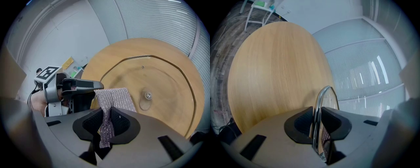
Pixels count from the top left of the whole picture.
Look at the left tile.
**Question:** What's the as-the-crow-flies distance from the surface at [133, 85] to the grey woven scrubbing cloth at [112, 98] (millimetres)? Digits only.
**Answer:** 117

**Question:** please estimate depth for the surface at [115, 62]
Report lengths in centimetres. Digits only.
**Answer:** 30.2

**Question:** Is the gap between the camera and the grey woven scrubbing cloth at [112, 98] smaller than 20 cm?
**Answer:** Yep

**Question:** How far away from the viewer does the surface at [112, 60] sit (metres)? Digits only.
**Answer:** 0.329

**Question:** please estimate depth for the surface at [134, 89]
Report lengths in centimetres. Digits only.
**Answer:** 17.3

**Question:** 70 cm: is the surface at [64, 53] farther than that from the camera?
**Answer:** Yep

